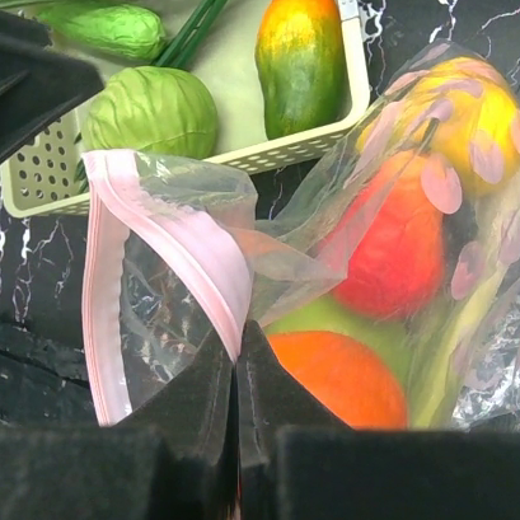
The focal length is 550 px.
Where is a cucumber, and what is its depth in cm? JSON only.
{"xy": [120, 29], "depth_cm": 44.0}
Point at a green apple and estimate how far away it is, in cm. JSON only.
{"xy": [370, 328], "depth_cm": 23.2}
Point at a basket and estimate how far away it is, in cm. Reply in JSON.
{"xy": [41, 186], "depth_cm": 46.3}
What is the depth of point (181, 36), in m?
0.432
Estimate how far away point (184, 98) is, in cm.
37.8
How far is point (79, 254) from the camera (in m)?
0.512
